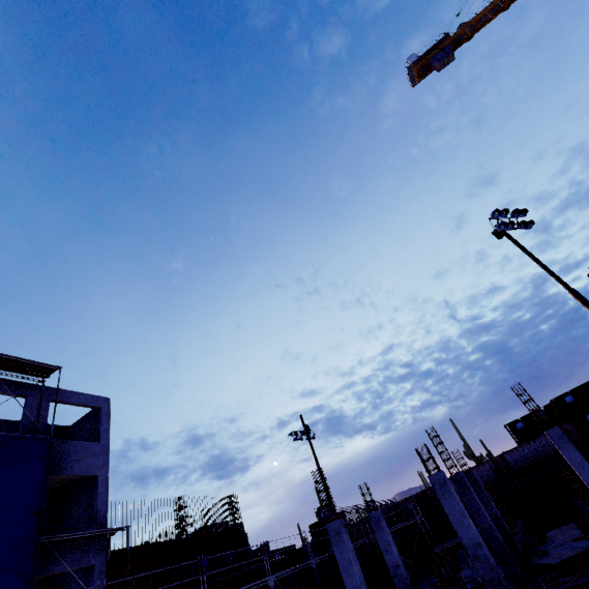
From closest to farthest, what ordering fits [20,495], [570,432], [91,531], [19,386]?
[20,495] → [91,531] → [19,386] → [570,432]

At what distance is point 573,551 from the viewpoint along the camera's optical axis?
13.4 metres

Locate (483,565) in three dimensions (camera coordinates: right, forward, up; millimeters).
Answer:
(6492, 11181, -9298)

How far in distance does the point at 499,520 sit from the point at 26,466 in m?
24.4

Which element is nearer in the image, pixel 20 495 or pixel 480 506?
pixel 20 495

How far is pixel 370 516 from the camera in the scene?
59.0 ft

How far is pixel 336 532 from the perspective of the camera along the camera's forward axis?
46.0 ft

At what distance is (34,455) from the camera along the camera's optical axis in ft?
48.1

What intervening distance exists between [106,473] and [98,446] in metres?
1.55

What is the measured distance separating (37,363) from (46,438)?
3.99 metres

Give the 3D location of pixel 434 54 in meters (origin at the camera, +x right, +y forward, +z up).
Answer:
(19.76, 47.03, 33.87)

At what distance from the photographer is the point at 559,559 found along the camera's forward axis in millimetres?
13168

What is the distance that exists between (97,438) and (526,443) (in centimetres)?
4197

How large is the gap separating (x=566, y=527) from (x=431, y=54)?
55.5m

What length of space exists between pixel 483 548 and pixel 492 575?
0.73 meters

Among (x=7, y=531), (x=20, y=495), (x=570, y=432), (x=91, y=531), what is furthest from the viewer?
(x=570, y=432)

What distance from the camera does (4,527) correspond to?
41.1 feet

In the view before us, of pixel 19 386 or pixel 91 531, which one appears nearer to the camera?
pixel 91 531

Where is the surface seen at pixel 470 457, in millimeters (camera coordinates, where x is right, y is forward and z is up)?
(25453, 47390, -23532)

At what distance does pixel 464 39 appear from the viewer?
47.2 metres

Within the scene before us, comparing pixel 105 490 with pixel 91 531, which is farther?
pixel 105 490

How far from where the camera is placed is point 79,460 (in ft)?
58.1

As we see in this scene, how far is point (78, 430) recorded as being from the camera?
70.8 feet
